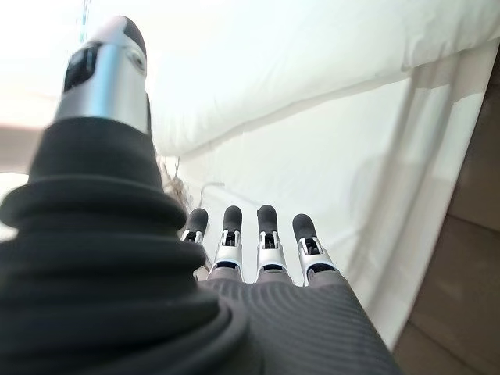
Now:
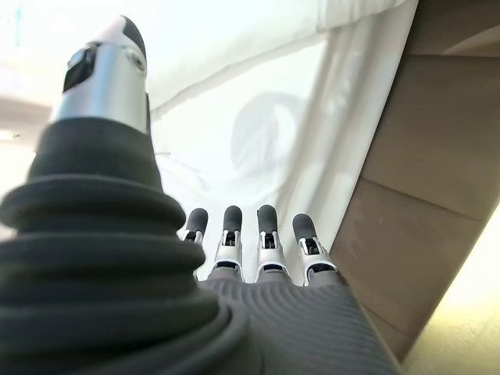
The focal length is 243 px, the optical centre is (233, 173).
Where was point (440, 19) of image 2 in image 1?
out of view
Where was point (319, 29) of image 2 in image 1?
[404, 67]
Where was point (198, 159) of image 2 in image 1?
[257, 191]
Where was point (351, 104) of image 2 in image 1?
[435, 137]
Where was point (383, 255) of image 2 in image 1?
[484, 306]
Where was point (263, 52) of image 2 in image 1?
[337, 90]
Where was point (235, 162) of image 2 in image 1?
[302, 196]
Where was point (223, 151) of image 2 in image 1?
[286, 184]
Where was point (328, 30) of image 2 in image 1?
[412, 68]
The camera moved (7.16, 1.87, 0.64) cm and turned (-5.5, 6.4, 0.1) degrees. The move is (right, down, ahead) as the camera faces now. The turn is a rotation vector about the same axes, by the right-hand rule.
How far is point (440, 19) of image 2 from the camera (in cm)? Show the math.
In image 1: out of view, so can't triangulate
Depth by eye ≈ 35.6 cm
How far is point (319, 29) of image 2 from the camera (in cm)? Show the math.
In image 1: (404, 67)
Lens distortion: too large to triangulate
Depth by eye ≈ 32.8 cm
